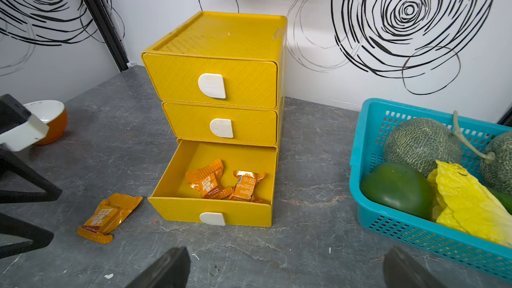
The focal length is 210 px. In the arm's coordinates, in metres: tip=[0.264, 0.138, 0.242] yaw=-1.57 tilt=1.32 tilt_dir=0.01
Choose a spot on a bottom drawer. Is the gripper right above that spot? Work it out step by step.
Bottom drawer: at (176, 201)
Spot straight below the gripper: below the image
Error right in the image ≈ -0.165 m
Error up in the image ≈ 0.134 m
Image right, in the arm's axes = (cos(yaw), sin(yaw)) = (cos(-1.57), sin(-1.57)) = (0.001, -1.000)
Image up, in the arm's axes = (-sin(yaw), cos(yaw)) = (1.000, 0.001)
Move = error right × image right + error up × image up = -0.165 × (0.001, -1.000) + 0.134 × (1.000, 0.001) = (0.134, 0.165) m
Target = tip + move = (0.264, 0.138) + (0.134, 0.165) = (0.398, 0.303) m
Distance to move = √(0.134² + 0.165²) = 0.213 m
Lined up (within 0.02 m)? 0.213 ≥ 0.02, so no
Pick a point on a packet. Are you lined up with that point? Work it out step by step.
Packet: at (115, 207)
Spot straight below the gripper: below the image
Error right in the image ≈ -0.296 m
Error up in the image ≈ 0.152 m
Image right, in the arm's axes = (cos(yaw), sin(yaw)) = (cos(-1.57), sin(-1.57)) = (0.001, -1.000)
Image up, in the arm's axes = (-sin(yaw), cos(yaw)) = (1.000, 0.001)
Move = error right × image right + error up × image up = -0.296 × (0.001, -1.000) + 0.152 × (1.000, 0.001) = (0.152, 0.296) m
Target = tip + move = (0.264, 0.138) + (0.152, 0.296) = (0.416, 0.434) m
Distance to move = √(0.152² + 0.296²) = 0.333 m
Lined up (within 0.02 m)? 0.333 ≥ 0.02, so no
